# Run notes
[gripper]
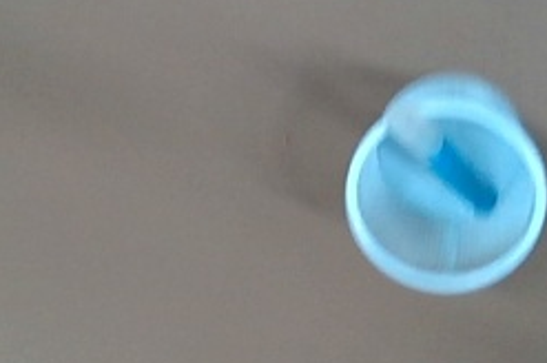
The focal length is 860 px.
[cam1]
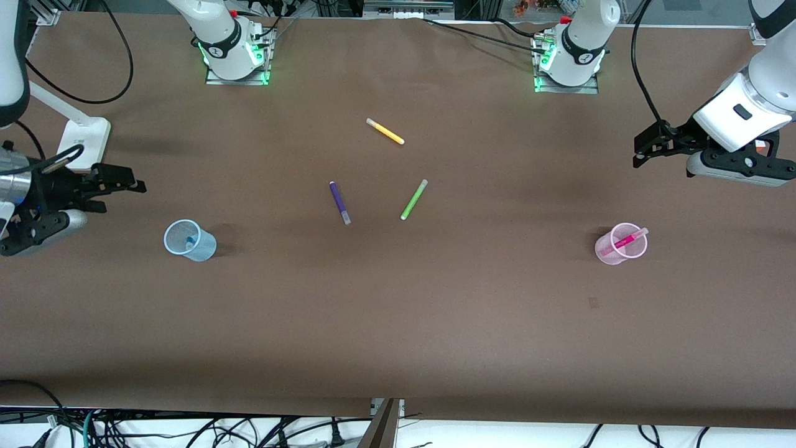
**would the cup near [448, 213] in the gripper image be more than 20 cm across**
No.

